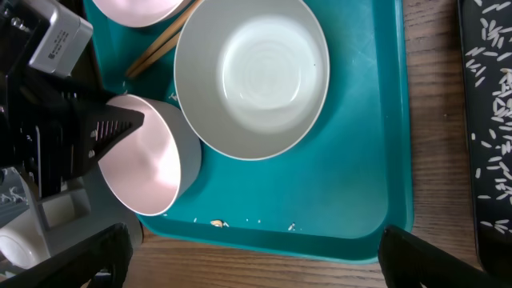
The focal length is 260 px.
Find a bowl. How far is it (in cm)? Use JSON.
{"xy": [150, 165], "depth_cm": 30.0}
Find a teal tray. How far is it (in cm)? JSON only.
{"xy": [333, 187], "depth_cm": 21.4}
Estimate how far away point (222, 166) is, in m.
0.261
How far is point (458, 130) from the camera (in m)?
0.170
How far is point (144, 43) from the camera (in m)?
0.275
